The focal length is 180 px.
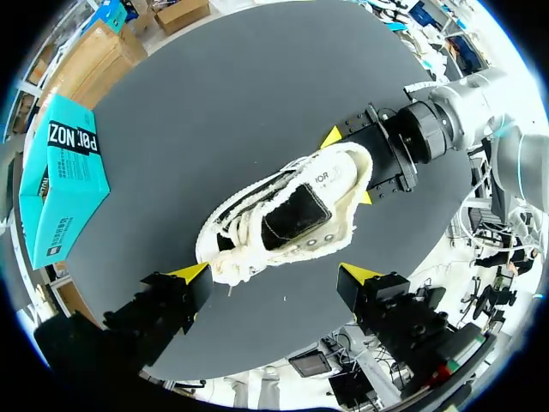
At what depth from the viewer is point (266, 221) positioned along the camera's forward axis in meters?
0.187

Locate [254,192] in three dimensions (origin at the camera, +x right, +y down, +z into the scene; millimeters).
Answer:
(-26, -11, 217)

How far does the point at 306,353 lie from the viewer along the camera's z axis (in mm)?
727

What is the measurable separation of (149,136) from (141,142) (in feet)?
0.068

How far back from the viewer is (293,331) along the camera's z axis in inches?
10.24

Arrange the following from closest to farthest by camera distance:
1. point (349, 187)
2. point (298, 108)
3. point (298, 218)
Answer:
point (298, 218) → point (349, 187) → point (298, 108)

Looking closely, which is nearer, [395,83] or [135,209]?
[135,209]

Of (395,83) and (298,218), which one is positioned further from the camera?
(395,83)

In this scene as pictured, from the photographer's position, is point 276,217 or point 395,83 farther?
point 395,83

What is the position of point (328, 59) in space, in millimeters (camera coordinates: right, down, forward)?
(97, -265, 251)

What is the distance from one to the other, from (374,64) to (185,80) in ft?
1.231

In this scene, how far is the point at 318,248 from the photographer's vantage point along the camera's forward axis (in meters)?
0.158

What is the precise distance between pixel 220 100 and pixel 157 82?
0.494ft

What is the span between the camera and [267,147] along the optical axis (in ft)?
0.813

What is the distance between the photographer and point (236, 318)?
0.827ft

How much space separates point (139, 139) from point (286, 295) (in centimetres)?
35.7

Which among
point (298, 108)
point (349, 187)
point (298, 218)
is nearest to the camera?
point (298, 218)

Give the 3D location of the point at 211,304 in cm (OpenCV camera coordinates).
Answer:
(-10.6, 16.7, 24.8)

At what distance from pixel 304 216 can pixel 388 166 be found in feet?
0.630

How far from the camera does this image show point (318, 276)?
25.9 centimetres

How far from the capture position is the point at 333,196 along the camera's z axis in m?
0.224

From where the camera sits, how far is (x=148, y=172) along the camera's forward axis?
0.771ft

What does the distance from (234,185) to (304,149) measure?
0.365ft
